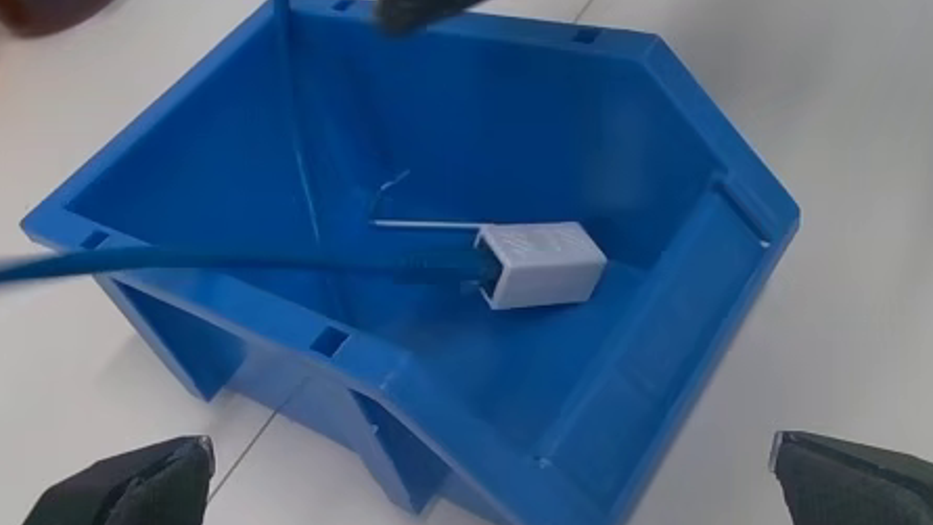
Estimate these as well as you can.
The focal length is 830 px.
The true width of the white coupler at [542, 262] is 0.03 metres.
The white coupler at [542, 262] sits 0.25 metres from the camera.
